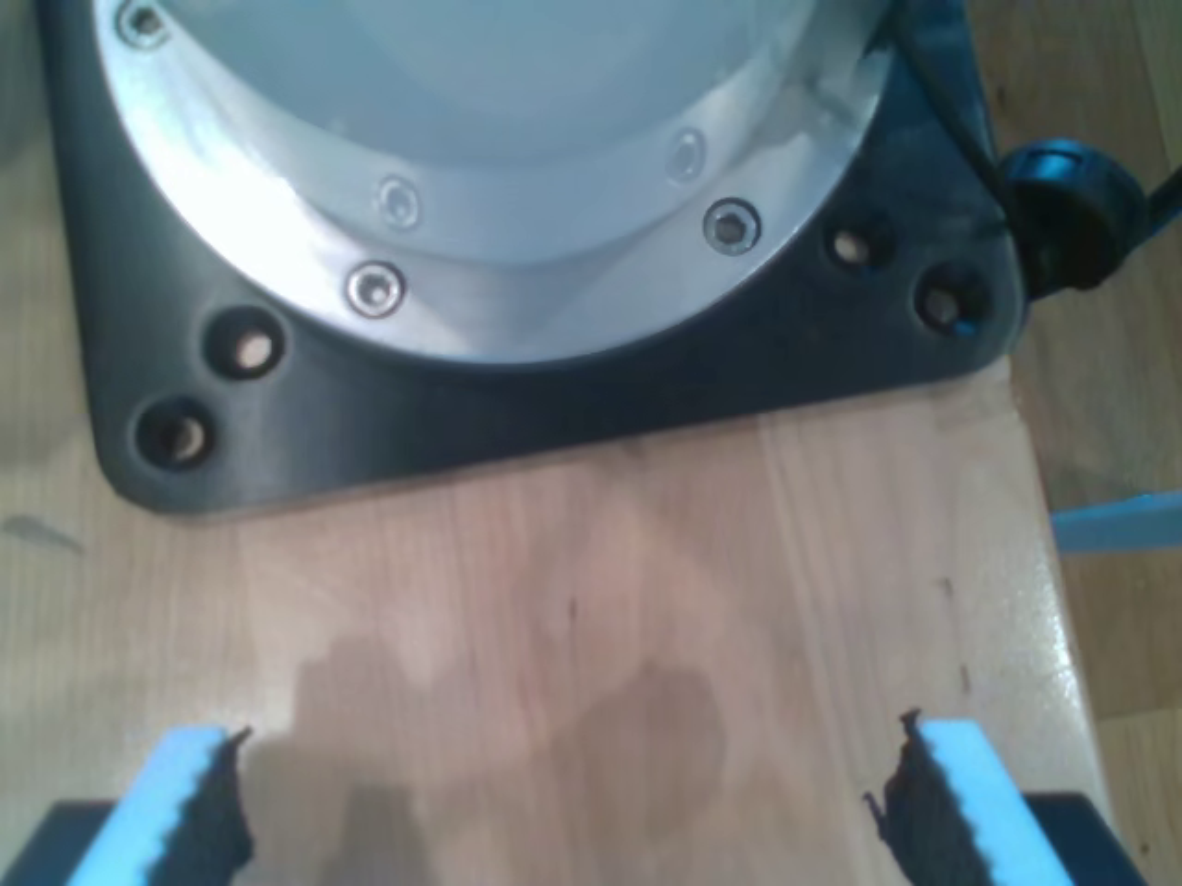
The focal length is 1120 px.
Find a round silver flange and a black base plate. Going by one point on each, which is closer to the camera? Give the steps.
Round silver flange: at (573, 253), depth ≈ 13.3 cm
Black base plate: at (342, 416), depth ≈ 17.6 cm
Compare the depths: 13.3 < 17.6
Answer: round silver flange
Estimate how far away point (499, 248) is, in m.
0.129
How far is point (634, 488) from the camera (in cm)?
18.0
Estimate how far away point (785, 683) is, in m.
0.178
